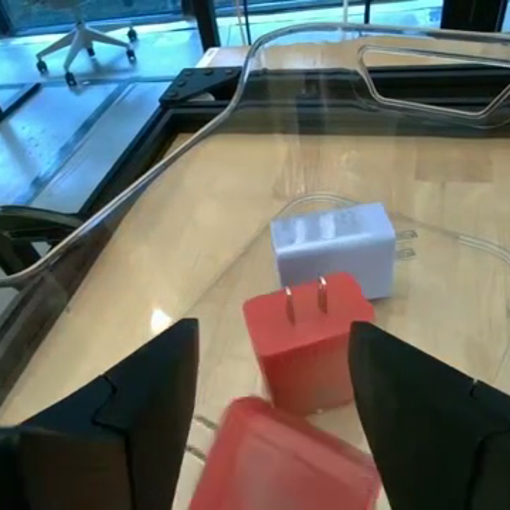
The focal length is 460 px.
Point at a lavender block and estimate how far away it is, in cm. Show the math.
Position in the image: (335, 244)
Edge pixels: (274, 250), (394, 250)
Size in the image = 394 − 274 = 120 px
Actual size ≈ 5.6 cm
Distance from the camera = focal length × actual size / size in the image = 460 × 5.6 / 120 = 21.5 cm
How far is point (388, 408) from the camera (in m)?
0.084
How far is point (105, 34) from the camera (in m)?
2.759
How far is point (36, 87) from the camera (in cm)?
267.8
